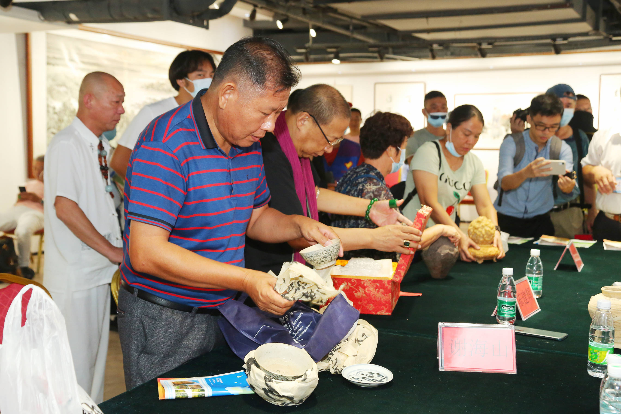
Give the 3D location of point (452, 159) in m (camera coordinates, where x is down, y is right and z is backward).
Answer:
(-0.31, 0.95, -3.39)

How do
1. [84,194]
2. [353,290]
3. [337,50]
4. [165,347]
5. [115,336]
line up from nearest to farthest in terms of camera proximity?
[165,347] < [353,290] < [84,194] < [115,336] < [337,50]

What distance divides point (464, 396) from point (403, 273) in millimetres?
738

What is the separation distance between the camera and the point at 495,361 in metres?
1.48

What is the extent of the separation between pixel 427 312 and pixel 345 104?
0.94 metres

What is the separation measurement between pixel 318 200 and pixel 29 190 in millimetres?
4463

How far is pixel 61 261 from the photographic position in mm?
2566

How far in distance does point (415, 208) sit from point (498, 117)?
21.9 ft

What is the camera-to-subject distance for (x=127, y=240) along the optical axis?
1.59 metres

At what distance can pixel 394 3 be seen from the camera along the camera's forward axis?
5348mm

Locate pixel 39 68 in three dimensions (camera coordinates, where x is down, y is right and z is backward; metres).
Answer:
(-1.64, -3.21, -6.04)

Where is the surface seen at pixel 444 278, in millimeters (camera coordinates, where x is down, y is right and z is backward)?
(370, 694, -2646)

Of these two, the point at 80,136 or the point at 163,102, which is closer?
the point at 80,136

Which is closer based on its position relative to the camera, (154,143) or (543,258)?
(154,143)

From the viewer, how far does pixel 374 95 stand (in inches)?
389

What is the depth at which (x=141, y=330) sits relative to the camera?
63.5 inches

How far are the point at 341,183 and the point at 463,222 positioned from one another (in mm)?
7581

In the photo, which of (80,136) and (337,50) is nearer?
(80,136)

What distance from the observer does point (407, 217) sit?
3451 millimetres

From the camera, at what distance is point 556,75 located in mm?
8695

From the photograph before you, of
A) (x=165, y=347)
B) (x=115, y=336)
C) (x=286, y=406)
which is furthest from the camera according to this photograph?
(x=115, y=336)

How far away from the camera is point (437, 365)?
151 centimetres

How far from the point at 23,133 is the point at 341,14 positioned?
15.7 feet
